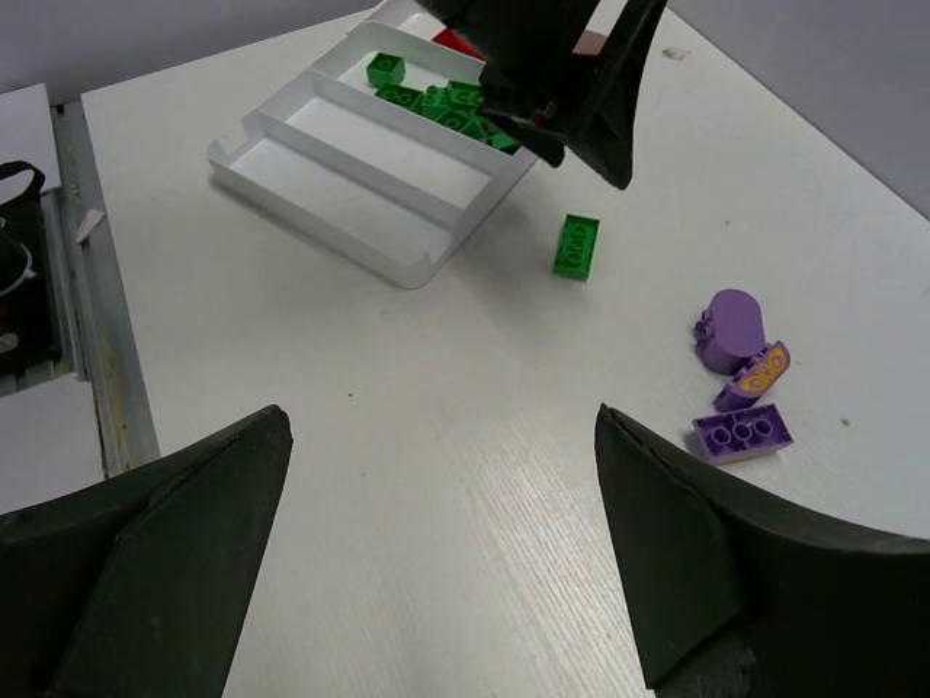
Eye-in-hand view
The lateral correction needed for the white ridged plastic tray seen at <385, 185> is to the left.
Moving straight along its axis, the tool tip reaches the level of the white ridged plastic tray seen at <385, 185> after 394mm.
